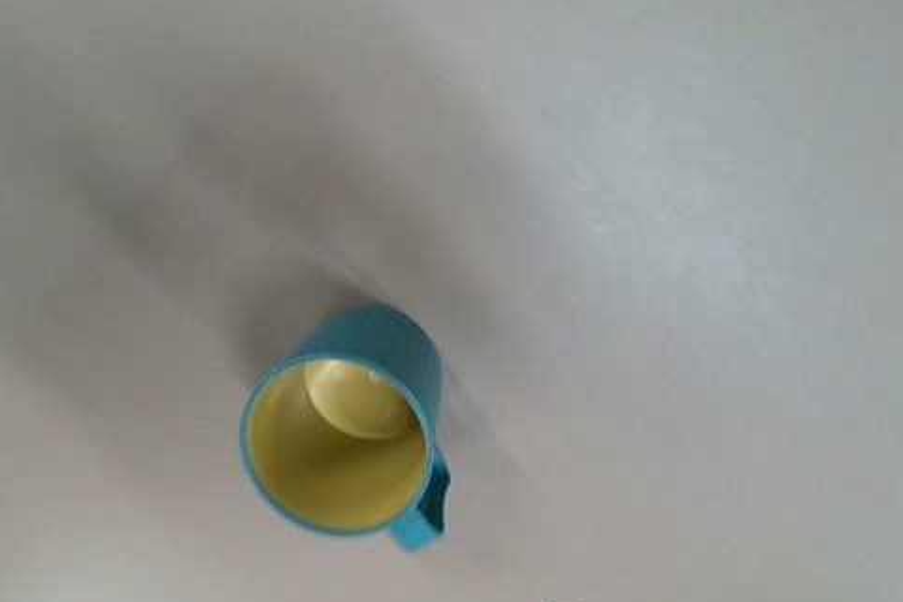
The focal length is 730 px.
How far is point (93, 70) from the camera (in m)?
0.35
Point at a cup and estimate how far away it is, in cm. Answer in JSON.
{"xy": [340, 450], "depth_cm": 36.0}
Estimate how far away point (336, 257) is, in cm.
36.3
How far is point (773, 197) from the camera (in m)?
0.32
